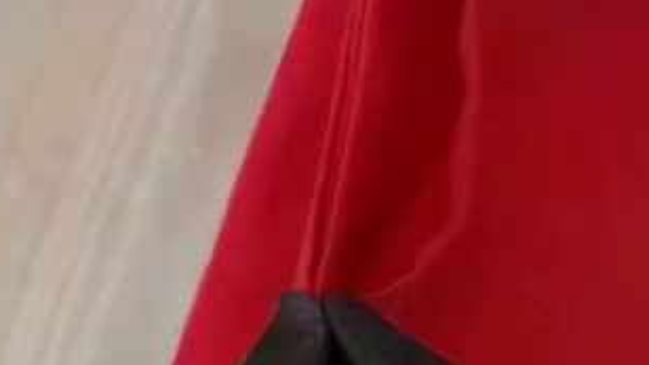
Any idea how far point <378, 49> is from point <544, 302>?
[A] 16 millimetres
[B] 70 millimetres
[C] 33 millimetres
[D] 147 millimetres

[B] 70 millimetres

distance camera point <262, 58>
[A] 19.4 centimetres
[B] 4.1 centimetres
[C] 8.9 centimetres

[A] 19.4 centimetres

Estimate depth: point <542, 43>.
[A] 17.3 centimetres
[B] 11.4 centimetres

[A] 17.3 centimetres

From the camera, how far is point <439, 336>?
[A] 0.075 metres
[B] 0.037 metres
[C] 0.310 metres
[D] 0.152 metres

[D] 0.152 metres

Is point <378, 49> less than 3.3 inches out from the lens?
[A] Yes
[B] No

[B] No

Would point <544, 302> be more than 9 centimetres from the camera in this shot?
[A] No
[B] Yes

[B] Yes

